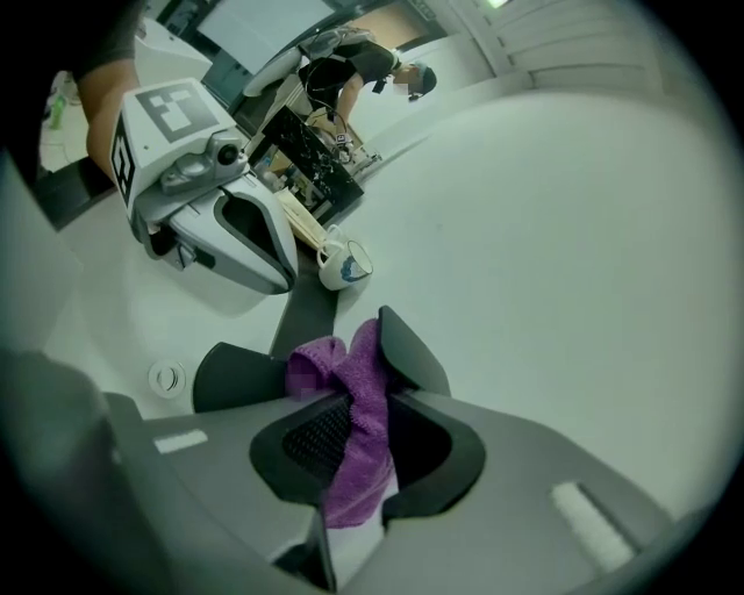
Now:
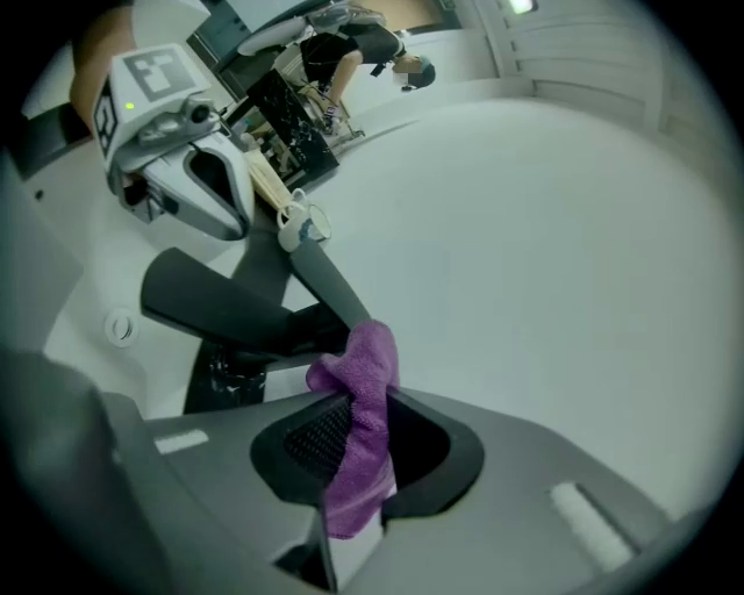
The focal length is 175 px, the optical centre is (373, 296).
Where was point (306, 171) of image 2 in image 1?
[332, 203]
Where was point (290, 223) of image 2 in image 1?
[330, 262]
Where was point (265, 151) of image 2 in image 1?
[290, 188]
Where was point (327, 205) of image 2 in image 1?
[361, 237]
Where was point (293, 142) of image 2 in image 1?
[316, 176]
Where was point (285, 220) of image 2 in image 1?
[324, 258]
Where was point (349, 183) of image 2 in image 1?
[378, 210]
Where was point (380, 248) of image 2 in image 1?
[431, 281]
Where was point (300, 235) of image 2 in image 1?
[342, 273]
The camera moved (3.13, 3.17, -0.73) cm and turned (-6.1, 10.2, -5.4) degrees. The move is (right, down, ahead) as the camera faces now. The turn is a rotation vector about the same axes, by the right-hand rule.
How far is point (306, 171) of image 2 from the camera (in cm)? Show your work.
In image 1: (332, 203)
Lens distortion: too large to triangulate
Depth by eye: about 63.5 cm
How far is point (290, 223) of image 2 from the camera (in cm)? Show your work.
In image 1: (330, 262)
Lens distortion: too large to triangulate
Depth by eye: about 31.0 cm
